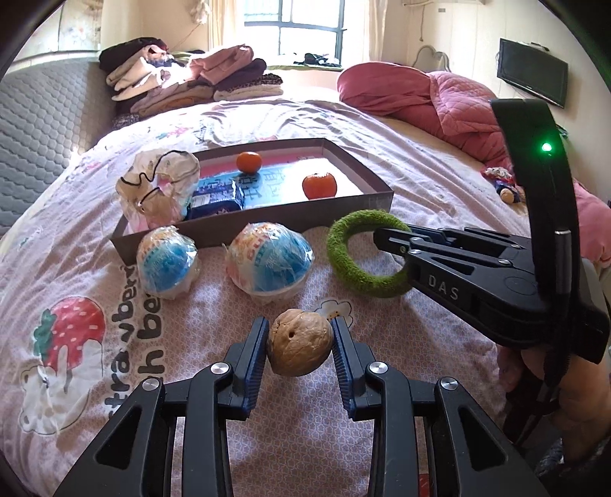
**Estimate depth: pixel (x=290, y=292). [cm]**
13.9

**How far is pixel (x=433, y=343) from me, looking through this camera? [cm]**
15.1

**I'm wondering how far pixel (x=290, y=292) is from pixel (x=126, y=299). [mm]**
150

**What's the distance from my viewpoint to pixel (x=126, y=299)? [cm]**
16.3

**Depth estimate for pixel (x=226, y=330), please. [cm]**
15.4

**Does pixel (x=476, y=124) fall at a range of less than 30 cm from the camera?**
no

